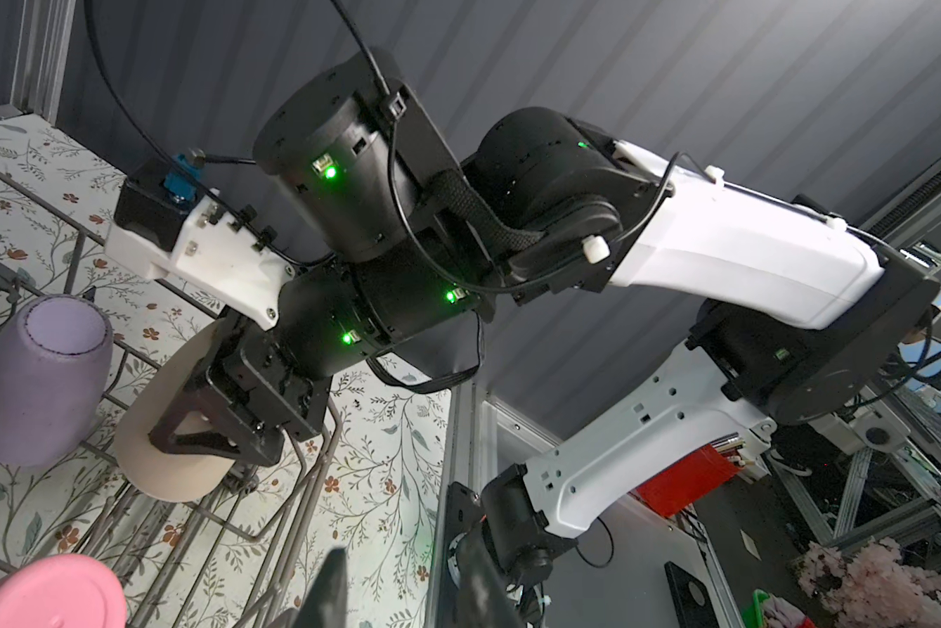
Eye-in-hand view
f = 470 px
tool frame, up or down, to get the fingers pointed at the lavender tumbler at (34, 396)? Down
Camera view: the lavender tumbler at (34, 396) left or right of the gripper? Left
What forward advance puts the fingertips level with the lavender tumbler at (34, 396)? 17.9 cm
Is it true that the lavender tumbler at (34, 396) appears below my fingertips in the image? No
